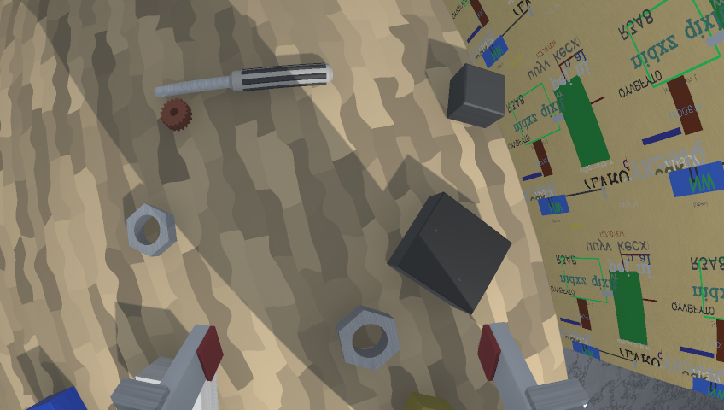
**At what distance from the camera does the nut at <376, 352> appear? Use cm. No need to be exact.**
24cm.

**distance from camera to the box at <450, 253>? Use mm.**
232mm.

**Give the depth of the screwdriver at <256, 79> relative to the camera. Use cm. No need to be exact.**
24cm.

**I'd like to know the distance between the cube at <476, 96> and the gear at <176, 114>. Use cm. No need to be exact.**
22cm.

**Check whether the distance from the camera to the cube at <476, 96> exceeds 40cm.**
No.

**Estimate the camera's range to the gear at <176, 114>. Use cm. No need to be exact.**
23cm.

